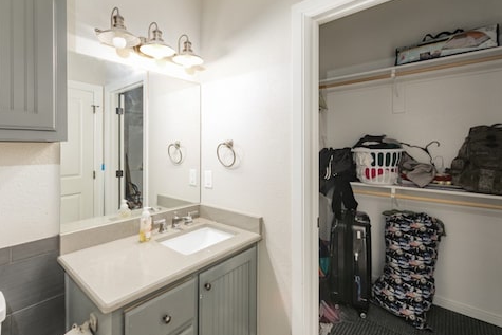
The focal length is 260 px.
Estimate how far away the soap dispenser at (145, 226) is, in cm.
151.6
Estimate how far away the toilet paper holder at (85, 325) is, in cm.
104.4
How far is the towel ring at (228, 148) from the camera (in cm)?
176.7
